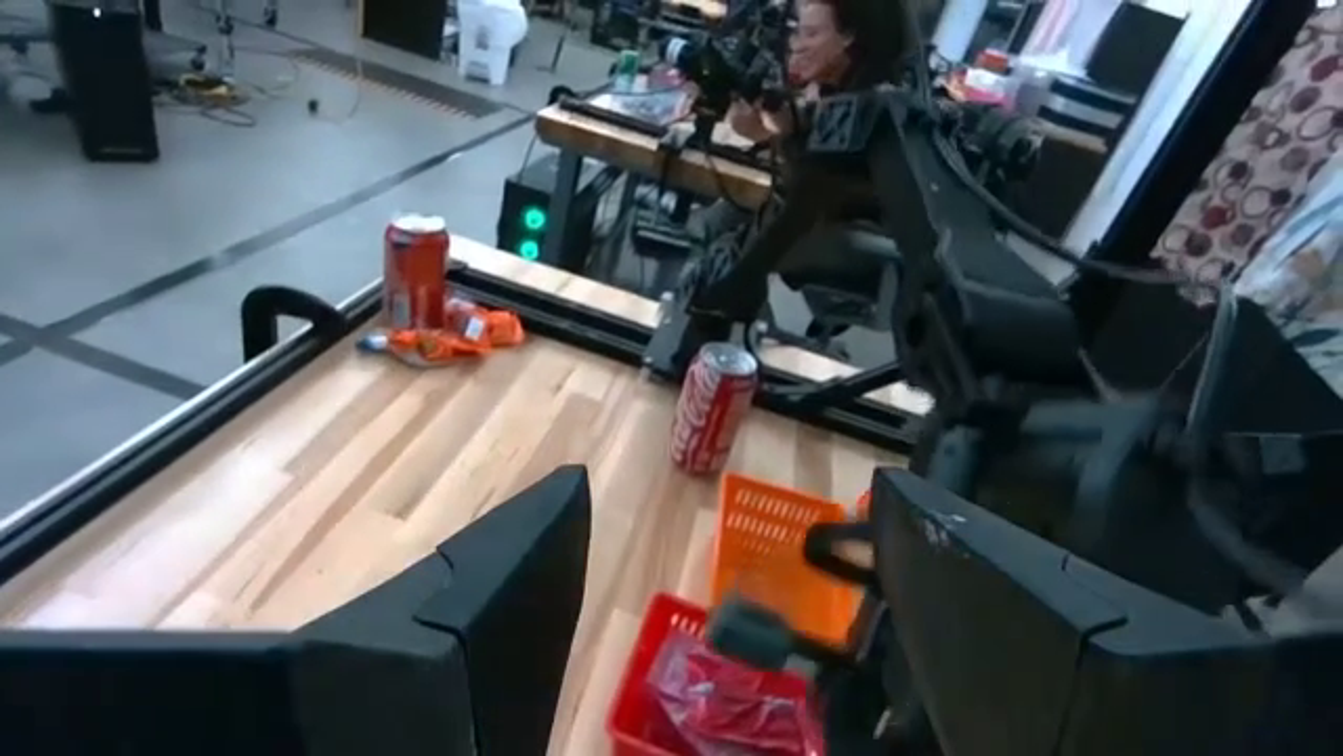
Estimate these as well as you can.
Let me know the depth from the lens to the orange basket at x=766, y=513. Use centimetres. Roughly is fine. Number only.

62

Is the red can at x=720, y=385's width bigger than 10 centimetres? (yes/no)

no

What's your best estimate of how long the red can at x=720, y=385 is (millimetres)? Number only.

132

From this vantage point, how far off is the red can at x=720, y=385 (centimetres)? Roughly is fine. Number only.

62

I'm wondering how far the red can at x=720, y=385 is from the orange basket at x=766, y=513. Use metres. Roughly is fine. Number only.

0.12

